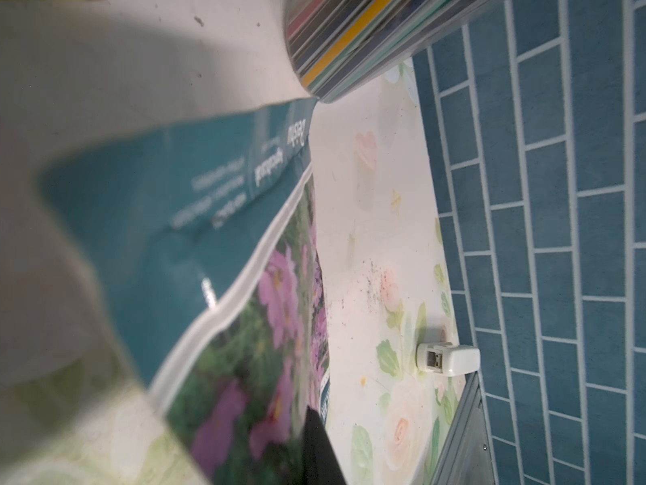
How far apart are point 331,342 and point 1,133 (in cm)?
20.1

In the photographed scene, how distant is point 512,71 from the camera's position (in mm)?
357

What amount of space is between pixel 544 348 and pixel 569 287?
10.0 cm

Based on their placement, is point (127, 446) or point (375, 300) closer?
point (127, 446)

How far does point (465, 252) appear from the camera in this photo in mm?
455

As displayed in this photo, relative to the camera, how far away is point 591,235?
367mm

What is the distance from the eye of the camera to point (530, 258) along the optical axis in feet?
1.345

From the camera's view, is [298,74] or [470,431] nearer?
[298,74]

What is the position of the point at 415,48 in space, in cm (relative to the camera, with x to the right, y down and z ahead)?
(4.9, -10.0, 16.5)

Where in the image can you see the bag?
[246,294]

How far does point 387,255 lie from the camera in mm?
286

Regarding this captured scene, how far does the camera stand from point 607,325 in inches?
15.24

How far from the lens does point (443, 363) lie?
0.309 meters

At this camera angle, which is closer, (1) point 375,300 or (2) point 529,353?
(1) point 375,300

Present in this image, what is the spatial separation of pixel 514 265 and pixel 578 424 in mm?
251

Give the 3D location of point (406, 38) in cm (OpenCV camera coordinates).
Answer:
(4.2, -10.1, 15.8)

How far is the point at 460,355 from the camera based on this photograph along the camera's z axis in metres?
0.325

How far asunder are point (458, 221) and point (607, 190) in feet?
0.484
